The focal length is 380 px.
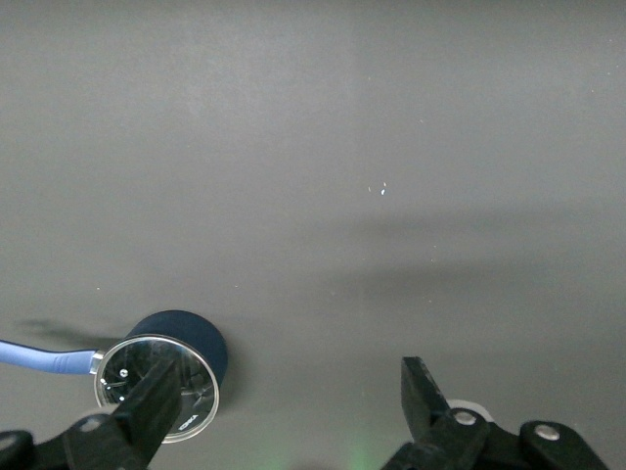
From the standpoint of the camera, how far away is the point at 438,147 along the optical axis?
1.670 ft

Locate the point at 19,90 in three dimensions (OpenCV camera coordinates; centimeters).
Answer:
(-38.9, -19.5, 49.3)

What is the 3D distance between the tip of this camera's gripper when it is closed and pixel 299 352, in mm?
452

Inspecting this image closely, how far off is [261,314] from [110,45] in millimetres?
417

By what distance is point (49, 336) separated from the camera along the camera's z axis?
0.60 meters

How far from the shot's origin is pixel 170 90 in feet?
1.61

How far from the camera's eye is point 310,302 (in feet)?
1.89

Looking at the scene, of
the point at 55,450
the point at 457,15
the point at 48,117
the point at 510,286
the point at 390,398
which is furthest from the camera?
the point at 390,398

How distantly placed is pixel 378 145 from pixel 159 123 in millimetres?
293

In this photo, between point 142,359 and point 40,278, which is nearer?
point 142,359

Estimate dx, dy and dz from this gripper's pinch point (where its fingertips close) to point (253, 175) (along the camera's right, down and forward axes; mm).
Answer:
(-75, -149, 358)

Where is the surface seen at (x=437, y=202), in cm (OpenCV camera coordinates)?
(17.0, -5.2, 53.0)

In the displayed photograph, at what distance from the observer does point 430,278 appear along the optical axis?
0.56 metres

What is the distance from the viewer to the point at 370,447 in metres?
0.65

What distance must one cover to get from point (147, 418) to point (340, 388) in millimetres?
537

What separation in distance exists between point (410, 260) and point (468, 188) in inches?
5.08

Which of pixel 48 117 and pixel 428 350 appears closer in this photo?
pixel 48 117

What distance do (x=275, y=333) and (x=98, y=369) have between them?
25.1 centimetres

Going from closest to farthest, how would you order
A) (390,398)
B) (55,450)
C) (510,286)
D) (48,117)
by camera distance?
(55,450)
(48,117)
(510,286)
(390,398)

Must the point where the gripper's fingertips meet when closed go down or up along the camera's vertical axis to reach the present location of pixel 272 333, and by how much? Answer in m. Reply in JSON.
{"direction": "down", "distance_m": 0.084}

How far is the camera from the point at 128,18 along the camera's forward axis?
1.535ft

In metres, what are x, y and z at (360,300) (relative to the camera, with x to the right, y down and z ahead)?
(0.067, 0.092, 0.573)

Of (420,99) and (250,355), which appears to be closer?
(420,99)

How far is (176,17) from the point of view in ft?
1.53

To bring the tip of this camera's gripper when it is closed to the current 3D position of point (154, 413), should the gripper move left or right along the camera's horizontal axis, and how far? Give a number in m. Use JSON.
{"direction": "left", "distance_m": 0.044}

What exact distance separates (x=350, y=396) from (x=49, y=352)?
44.5 centimetres

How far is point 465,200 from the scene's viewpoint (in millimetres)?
529
